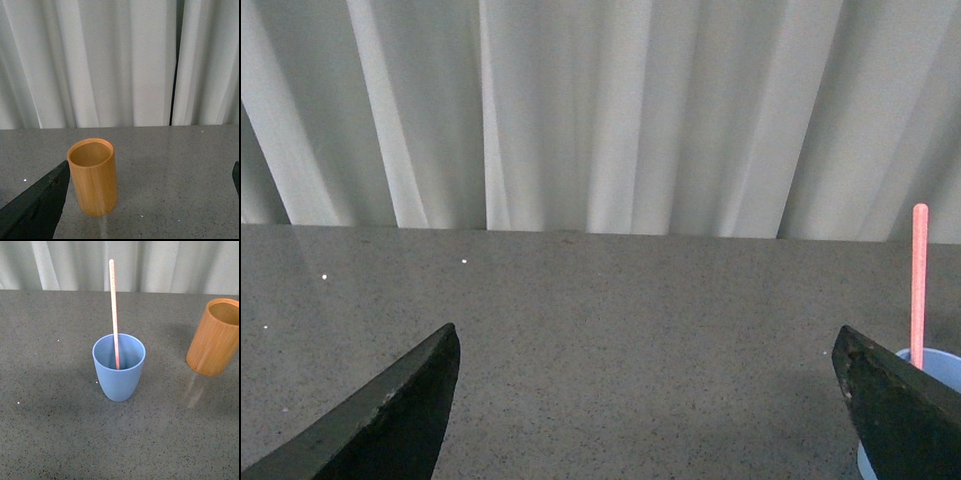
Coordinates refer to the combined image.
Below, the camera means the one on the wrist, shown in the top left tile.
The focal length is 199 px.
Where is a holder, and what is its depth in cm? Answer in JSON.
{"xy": [92, 177], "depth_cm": 31.7}
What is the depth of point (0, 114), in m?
0.630
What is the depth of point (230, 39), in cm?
52.3
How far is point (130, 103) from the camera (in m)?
0.652
